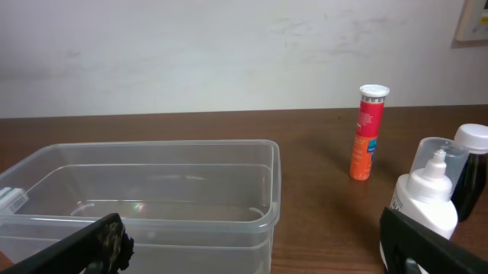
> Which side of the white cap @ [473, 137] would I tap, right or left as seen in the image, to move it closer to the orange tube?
right
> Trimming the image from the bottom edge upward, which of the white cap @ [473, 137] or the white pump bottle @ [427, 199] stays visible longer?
the white cap
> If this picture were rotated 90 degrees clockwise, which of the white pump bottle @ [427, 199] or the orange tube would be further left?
the white pump bottle
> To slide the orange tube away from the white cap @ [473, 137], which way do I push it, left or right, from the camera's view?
left
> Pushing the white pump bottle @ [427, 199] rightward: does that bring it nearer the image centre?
no
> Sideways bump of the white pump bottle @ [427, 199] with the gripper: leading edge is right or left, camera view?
right
